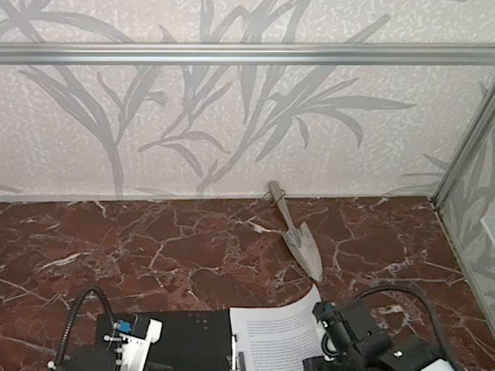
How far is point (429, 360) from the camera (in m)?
0.594
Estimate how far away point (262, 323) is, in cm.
101.2
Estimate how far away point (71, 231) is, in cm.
117.8
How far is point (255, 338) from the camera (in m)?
0.989
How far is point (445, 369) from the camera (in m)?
0.575
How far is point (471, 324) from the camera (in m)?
1.027
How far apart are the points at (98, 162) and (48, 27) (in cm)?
33.7
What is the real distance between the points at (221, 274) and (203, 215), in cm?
17.9
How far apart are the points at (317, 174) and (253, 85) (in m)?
0.314
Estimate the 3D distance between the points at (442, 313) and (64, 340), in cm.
80.9
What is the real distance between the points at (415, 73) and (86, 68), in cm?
67.2
